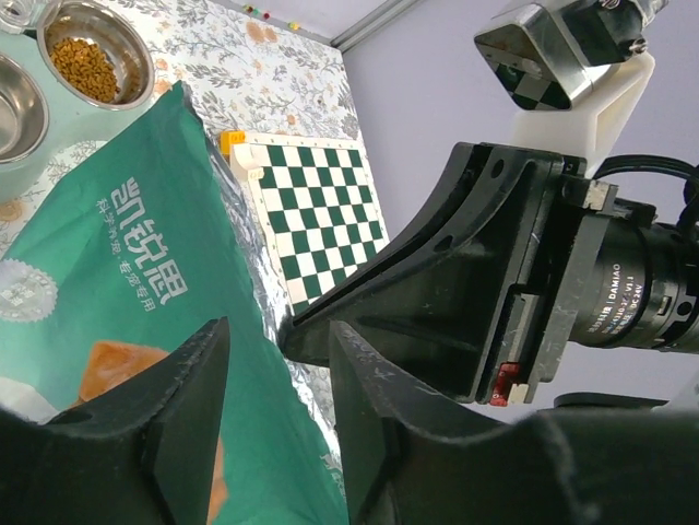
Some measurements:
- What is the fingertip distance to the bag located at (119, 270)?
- 123 mm
